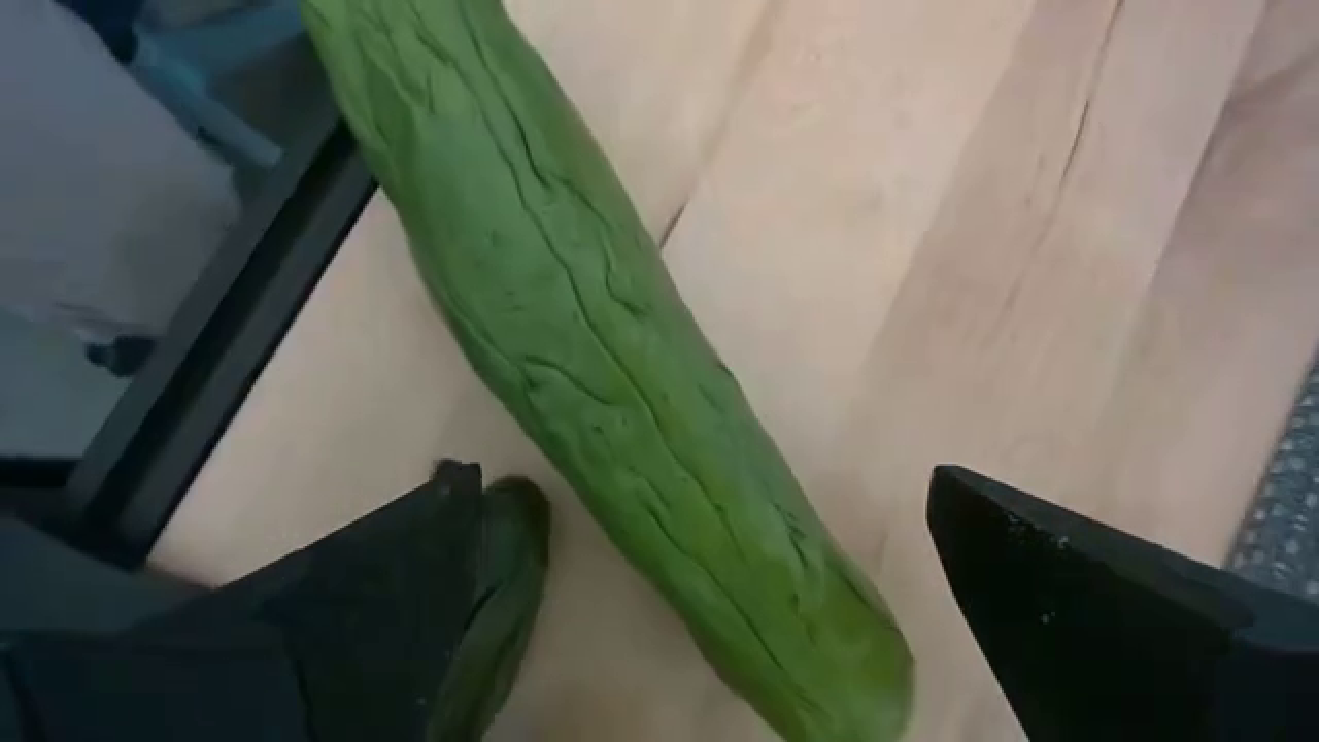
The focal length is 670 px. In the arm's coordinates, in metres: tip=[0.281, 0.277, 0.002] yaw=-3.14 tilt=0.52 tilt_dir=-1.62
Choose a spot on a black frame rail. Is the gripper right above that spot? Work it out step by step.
Black frame rail: pixel (209, 392)
Spot straight below the gripper: (720, 488)
Error right in the image ~ -0.092 m
Error up in the image ~ 0.017 m
Image right, in the arm's axes = (cos(yaw), sin(yaw)) = (cos(-3.14), sin(-3.14)) = (-1.000, -0.002)
Image up, in the arm's axes = (-sin(yaw), cos(yaw)) = (0.002, -1.000)
Move = error right * image right + error up * image up = -0.092 * (-1.000, -0.002) + 0.017 * (0.002, -1.000) = (0.092, -0.017) m
Goal = tip + move = (0.281, 0.277) + (0.092, -0.017) = (0.373, 0.260) m
Length of the move = sqrt(0.092**2 + (-0.017)**2) = 0.094 m
Lined up (within 0.02 m)? 0.094 >= 0.02, so no
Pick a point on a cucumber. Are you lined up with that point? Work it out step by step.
Cucumber: pixel (600, 351)
Spot straight below the gripper: (720, 488)
Error right in the image ~ -0.019 m
Error up in the image ~ 0.020 m
Image right, in the arm's axes = (cos(yaw), sin(yaw)) = (cos(-3.14), sin(-3.14)) = (-1.000, -0.002)
Image up, in the arm's axes = (-sin(yaw), cos(yaw)) = (0.002, -1.000)
Move = error right * image right + error up * image up = -0.019 * (-1.000, -0.002) + 0.020 * (0.002, -1.000) = (0.019, -0.020) m
Goal = tip + move = (0.281, 0.277) + (0.019, -0.020) = (0.300, 0.257) m
Length of the move = sqrt(0.019**2 + (-0.020)**2) = 0.028 m
Lined up (within 0.02 m)? 0.028 >= 0.02, so no
